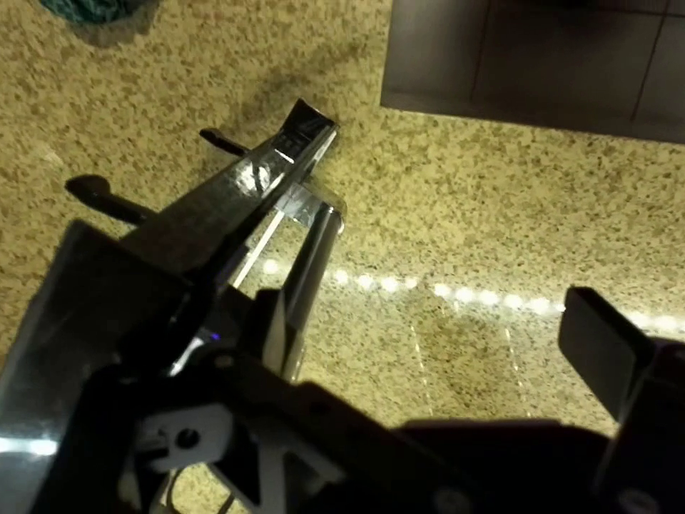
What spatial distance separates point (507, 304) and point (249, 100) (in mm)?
254

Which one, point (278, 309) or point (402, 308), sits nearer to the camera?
point (278, 309)

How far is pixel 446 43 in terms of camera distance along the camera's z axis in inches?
14.09

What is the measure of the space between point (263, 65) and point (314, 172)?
8.4 cm

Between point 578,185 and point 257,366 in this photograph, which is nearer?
point 257,366

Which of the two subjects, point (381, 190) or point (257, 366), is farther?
point (381, 190)

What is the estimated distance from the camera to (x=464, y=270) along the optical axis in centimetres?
41.4

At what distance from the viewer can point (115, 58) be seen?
38.0 centimetres

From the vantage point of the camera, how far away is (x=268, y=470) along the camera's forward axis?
9.7 centimetres

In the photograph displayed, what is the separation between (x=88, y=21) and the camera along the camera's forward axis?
13.11 inches

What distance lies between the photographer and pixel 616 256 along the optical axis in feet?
1.308

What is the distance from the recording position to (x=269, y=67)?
373mm

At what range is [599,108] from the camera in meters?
0.364

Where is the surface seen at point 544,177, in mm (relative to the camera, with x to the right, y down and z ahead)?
(146, -57, 383)

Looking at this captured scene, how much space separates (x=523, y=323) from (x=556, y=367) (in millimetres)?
50

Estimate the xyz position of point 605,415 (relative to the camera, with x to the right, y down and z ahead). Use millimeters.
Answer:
(221, 134, 448)

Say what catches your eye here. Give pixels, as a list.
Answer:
- handle (314, 263)

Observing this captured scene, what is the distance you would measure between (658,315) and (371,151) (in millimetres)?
256
